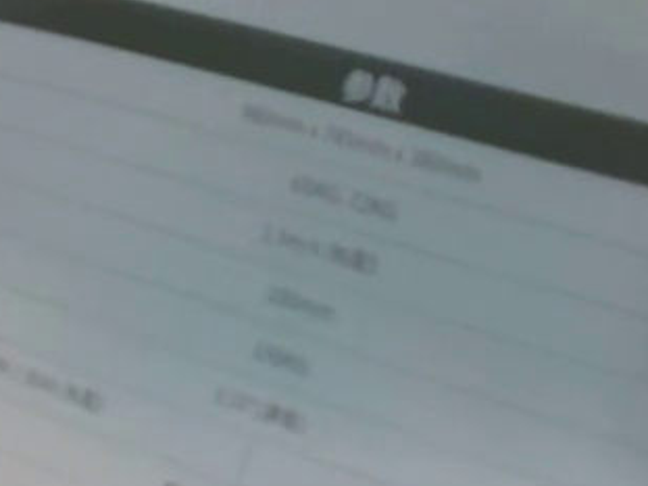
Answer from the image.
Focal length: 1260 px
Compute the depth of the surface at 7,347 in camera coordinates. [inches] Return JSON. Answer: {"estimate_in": 8.3}
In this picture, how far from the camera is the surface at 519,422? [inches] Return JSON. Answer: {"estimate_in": 6.8}
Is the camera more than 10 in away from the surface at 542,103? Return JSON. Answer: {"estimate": false}
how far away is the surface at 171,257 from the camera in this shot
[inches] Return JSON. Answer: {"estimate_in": 7.9}
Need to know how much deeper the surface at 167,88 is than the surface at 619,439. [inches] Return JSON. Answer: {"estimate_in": 1.6}
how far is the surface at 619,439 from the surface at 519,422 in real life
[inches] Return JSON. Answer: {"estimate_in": 0.5}
